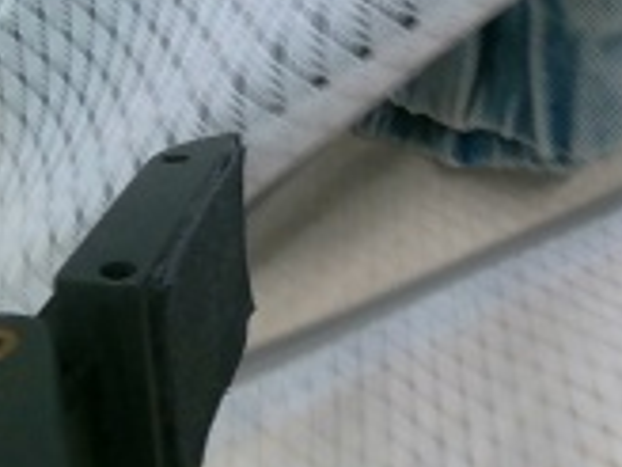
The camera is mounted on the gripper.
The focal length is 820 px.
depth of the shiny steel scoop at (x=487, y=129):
Not visible
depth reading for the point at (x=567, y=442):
166 millimeters
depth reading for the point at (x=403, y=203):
204 millimeters
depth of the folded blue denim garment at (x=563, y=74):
187 millimeters
